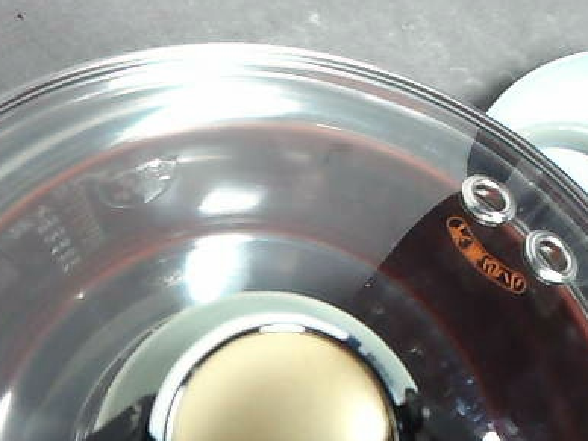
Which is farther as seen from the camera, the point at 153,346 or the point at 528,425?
the point at 528,425

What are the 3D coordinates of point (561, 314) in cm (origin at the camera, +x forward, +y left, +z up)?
(18.9, -7.3, -2.6)

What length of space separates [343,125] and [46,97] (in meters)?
0.08

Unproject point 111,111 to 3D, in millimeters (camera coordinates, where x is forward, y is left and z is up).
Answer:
(191, 50, 30)

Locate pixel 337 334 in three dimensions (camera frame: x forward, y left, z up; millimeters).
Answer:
(115, -7, -19)

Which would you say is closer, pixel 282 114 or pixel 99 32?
pixel 282 114

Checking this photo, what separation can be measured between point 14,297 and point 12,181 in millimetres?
32

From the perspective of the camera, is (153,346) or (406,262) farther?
(406,262)

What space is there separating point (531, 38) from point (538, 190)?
236 mm

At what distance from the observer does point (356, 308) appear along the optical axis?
200 millimetres

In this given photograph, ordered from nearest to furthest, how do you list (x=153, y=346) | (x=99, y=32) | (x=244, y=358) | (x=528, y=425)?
(x=244, y=358), (x=153, y=346), (x=528, y=425), (x=99, y=32)

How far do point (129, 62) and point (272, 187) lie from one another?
5.2 cm

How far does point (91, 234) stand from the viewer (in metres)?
0.19

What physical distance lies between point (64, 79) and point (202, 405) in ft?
0.38

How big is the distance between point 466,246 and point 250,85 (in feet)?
0.25

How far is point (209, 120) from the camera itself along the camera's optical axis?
7.71 inches

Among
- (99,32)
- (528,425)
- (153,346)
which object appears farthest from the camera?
(99,32)

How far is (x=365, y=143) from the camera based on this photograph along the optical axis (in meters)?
0.20

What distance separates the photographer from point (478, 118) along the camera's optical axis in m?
0.20

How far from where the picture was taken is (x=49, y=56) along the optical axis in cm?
37.0

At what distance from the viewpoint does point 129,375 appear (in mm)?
138

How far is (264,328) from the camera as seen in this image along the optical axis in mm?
114

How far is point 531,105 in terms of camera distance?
14.84 inches
